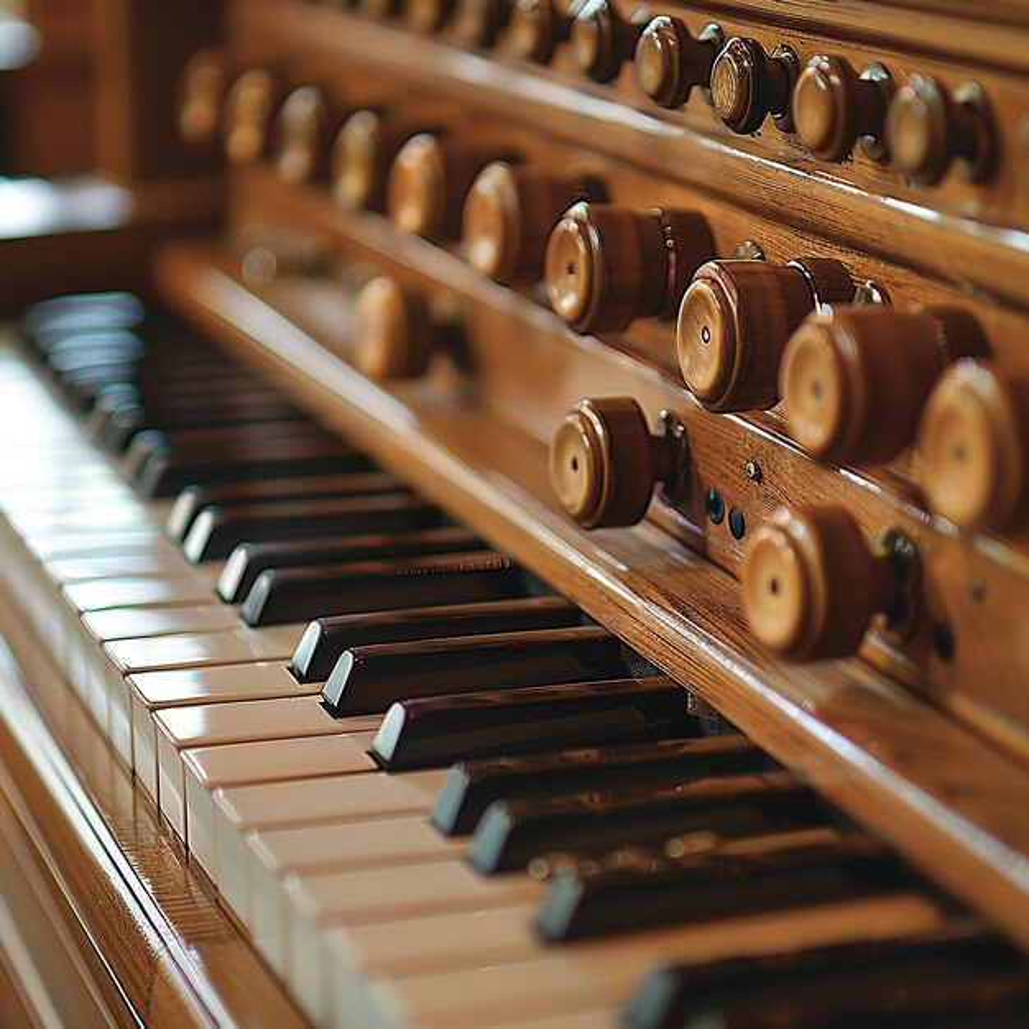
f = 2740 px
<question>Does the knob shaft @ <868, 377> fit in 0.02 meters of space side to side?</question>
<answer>no</answer>
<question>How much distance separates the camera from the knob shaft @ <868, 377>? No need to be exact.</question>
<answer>about 0.56 meters</answer>
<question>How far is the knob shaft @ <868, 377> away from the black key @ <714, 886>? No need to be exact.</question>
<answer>about 0.11 meters</answer>
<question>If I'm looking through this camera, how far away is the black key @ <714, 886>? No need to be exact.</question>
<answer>about 0.55 meters</answer>
